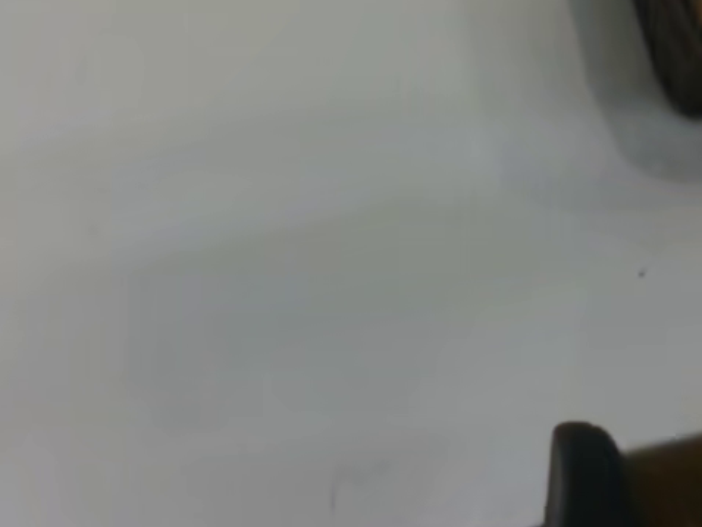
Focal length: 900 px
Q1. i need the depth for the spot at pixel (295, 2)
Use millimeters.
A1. About 540 mm.

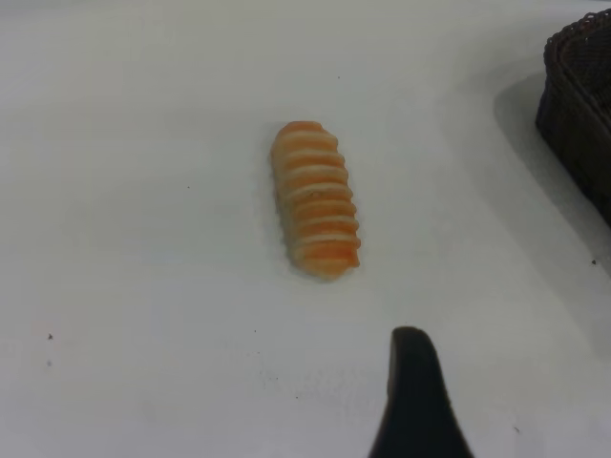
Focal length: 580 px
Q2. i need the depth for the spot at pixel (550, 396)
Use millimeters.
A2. About 494 mm.

